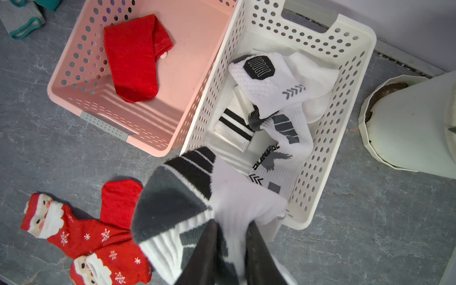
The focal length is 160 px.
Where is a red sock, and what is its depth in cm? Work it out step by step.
Pixel: (136, 40)
Opposite edges: (110, 67), (162, 54)
Size in the image = sqrt((162 - 110)^2 + (67 - 54)^2) = 54 px
True size: about 9.6 cm
Distance = focal length * true size / size in the image = 160 * 9.6 / 54 = 28.4 cm
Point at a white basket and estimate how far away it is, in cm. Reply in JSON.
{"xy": [341, 49], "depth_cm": 26.6}
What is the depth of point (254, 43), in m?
0.312
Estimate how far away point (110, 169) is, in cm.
32.3
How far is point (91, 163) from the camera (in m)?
0.325
